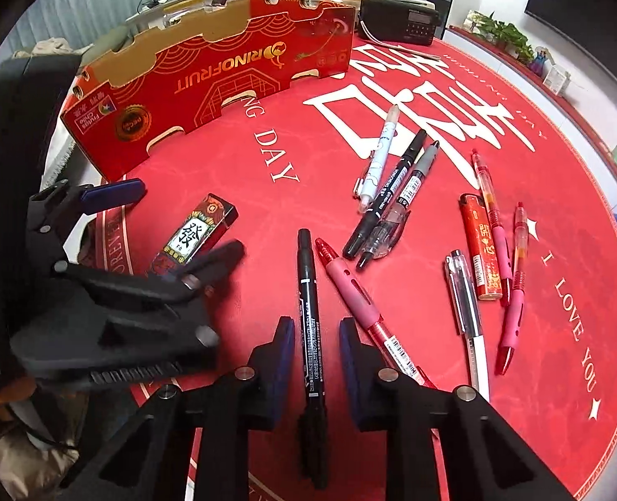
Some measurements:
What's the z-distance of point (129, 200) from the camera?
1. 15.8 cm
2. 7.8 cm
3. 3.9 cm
1
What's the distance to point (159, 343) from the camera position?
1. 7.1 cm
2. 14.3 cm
1
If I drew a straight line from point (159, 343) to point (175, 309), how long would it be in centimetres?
1.9 cm
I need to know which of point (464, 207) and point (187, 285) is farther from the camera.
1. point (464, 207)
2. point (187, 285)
1
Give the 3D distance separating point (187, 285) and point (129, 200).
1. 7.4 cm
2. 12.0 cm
2
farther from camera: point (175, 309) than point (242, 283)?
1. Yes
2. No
2
